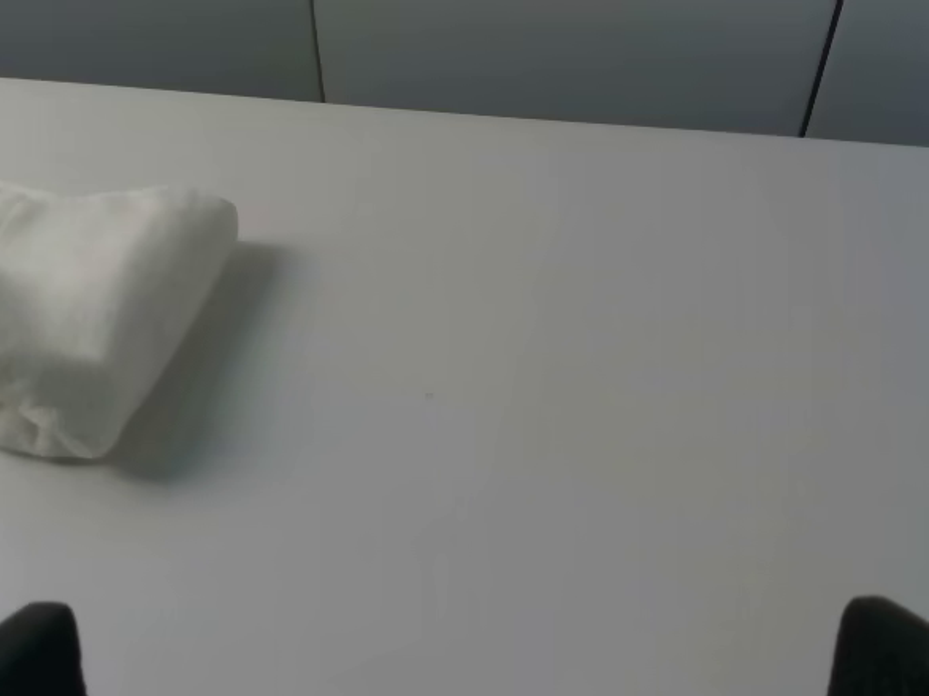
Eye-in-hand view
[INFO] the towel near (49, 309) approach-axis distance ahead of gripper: 0.349 m.
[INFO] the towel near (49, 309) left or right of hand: Left.
